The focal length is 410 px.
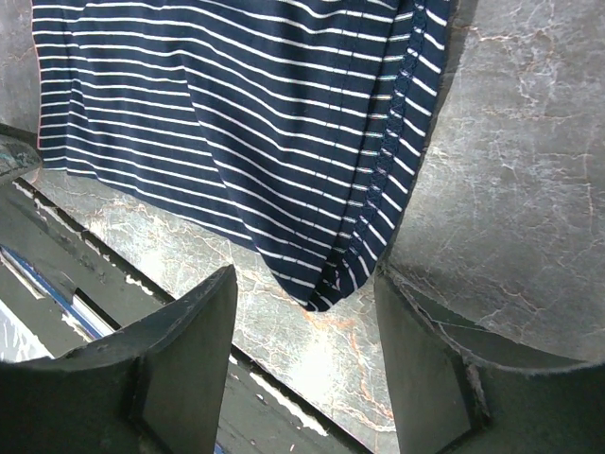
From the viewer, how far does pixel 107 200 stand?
0.24m

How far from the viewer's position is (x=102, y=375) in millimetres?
54

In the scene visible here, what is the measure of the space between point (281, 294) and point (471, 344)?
112mm

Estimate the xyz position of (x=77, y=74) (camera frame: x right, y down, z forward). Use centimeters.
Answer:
(-11.7, -8.0, 21.5)

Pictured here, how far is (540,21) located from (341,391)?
0.488ft

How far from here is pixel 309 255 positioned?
0.16 m

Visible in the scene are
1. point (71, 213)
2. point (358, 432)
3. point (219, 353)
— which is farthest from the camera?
point (71, 213)

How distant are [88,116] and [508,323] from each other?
220 mm

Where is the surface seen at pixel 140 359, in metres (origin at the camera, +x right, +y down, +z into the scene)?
(-0.027, 0.022, 0.068)

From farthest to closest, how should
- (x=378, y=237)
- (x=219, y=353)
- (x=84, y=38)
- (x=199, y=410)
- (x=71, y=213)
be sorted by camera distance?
(x=71, y=213) → (x=84, y=38) → (x=378, y=237) → (x=219, y=353) → (x=199, y=410)

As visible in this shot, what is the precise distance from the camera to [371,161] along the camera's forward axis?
142 mm

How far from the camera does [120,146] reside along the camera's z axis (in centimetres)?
21.0

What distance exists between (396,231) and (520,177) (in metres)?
0.04

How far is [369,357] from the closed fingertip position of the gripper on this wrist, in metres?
0.04

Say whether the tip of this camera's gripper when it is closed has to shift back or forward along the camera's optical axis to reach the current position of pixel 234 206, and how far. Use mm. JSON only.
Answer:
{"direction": "forward", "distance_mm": 29}

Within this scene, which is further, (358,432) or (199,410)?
(358,432)

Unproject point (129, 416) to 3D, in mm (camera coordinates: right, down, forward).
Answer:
(-26, 29, 62)

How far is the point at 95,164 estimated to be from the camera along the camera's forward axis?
0.22 m

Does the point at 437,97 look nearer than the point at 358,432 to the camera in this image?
Yes

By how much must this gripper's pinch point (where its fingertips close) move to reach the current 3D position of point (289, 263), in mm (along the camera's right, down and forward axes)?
(-6, -3, 9)

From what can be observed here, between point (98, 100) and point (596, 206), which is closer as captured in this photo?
point (596, 206)

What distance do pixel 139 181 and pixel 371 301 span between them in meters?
0.13

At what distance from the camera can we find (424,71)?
126 mm

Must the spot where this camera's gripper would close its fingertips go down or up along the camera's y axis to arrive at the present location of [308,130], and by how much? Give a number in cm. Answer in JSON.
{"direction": "up", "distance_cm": 5.2}

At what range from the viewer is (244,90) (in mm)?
158

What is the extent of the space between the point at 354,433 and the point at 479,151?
4.93 inches

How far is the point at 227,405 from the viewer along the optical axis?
0.22 metres
